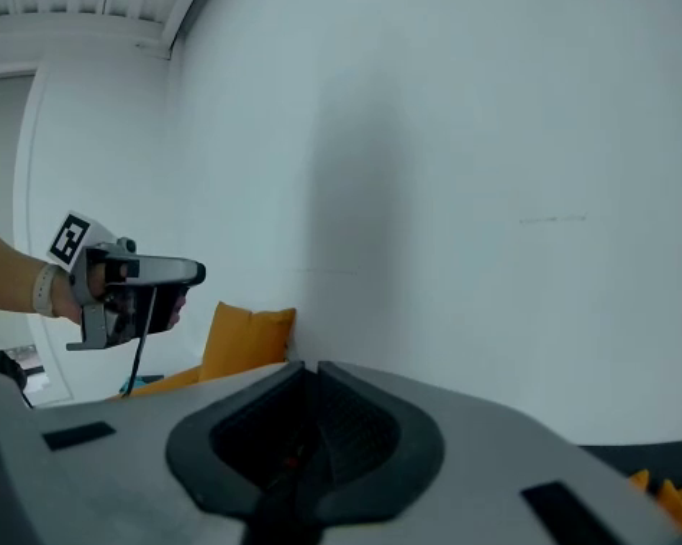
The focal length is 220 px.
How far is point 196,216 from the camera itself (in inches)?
34.59

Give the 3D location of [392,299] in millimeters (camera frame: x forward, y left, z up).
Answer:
(413, -97, -52)

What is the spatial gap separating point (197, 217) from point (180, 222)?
27.6 cm

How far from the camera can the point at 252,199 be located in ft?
2.020

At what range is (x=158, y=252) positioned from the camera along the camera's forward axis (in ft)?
3.484

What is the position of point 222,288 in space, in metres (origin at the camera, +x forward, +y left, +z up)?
(0.802, 0.476, -0.072)

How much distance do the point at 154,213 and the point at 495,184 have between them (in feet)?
5.143

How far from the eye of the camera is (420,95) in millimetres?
288

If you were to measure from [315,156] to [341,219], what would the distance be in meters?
0.162

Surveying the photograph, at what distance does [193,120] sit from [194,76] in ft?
1.034

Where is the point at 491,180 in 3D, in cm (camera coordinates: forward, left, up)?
(27.0, -22.0, 12.6)

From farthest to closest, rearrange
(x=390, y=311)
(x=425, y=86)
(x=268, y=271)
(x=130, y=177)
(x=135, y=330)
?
(x=130, y=177) > (x=268, y=271) > (x=390, y=311) > (x=425, y=86) > (x=135, y=330)

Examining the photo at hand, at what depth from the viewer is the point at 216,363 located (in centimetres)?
58.5

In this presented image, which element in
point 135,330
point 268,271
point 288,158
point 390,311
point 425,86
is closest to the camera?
point 135,330

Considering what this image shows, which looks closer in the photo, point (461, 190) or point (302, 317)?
point (461, 190)

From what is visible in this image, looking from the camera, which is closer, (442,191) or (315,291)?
(442,191)

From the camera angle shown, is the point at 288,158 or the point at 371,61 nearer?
the point at 371,61

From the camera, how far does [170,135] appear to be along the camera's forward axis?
0.968 metres

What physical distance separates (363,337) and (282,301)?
25.7 centimetres

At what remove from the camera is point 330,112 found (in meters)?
0.396

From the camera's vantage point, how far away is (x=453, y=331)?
353mm

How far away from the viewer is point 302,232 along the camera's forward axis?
517 millimetres

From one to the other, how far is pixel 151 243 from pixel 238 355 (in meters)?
1.059
